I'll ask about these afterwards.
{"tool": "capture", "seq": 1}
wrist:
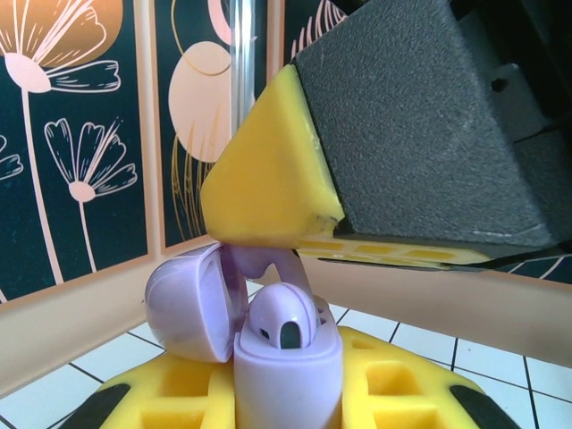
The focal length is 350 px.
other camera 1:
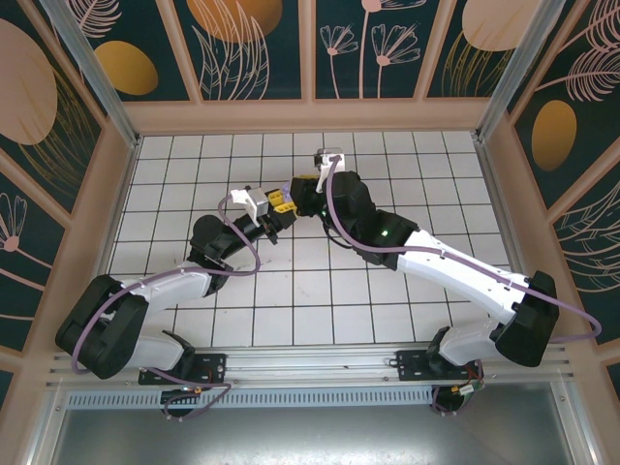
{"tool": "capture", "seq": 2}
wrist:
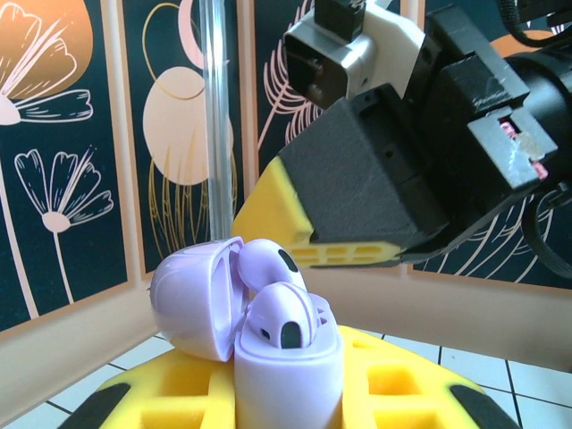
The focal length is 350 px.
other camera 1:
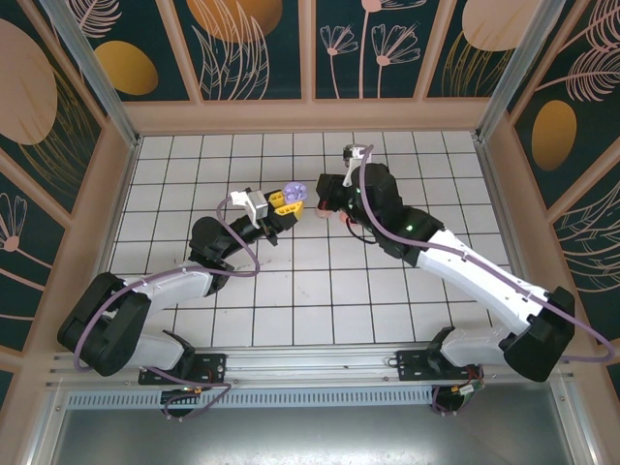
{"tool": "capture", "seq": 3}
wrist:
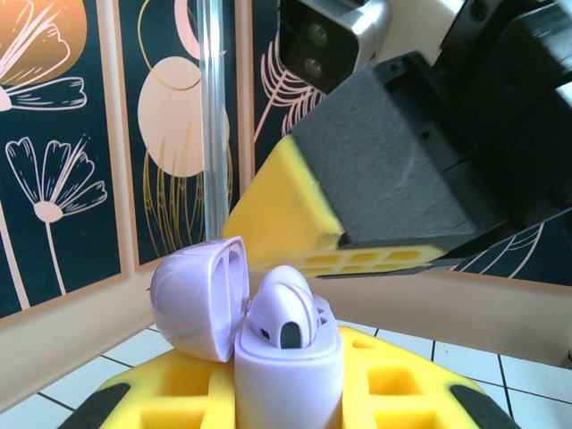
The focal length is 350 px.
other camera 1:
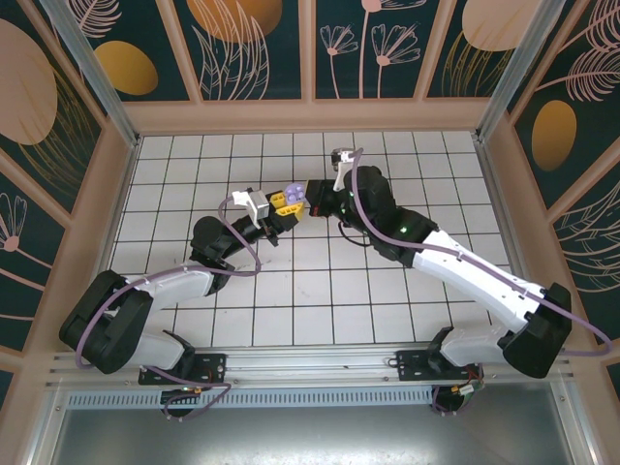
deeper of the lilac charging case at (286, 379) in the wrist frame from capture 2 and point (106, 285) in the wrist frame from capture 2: point (106, 285) in the wrist frame from capture 2
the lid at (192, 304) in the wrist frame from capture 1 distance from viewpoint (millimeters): 73
